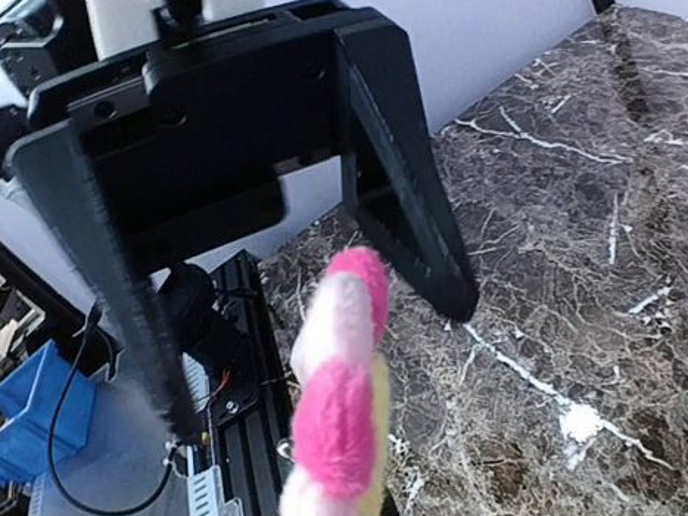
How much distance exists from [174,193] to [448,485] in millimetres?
307

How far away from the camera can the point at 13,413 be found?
0.739m

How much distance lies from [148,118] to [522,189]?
46.3 centimetres

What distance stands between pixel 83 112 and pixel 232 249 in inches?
26.18

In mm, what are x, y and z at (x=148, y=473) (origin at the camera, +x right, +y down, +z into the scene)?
(-235, 261, 539)

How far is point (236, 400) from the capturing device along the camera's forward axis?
53.4cm

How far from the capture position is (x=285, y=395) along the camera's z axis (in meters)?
0.510

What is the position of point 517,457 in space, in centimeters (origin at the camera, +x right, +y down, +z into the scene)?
(12.6, 14.4, 33.1)

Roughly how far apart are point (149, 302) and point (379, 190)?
0.072 metres

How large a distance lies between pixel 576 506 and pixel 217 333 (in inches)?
16.02

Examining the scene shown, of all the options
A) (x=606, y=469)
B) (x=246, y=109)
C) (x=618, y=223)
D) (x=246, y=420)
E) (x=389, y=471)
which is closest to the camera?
(x=246, y=109)

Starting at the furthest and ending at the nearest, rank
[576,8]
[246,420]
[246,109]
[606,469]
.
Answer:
[576,8], [246,420], [606,469], [246,109]

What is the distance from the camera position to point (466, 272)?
0.107 m

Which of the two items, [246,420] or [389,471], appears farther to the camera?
[246,420]

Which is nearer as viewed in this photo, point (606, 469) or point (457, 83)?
point (606, 469)

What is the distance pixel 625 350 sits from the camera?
0.334 metres

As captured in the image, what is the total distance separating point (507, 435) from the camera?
0.348m

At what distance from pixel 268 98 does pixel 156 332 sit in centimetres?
7.1

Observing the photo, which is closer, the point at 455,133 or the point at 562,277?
the point at 562,277

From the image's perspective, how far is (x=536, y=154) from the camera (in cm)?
53.9

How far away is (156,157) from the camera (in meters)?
0.129

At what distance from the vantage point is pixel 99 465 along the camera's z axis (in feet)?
1.982

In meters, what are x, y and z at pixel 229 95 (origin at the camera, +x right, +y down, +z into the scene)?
(-0.030, -0.043, 0.126)
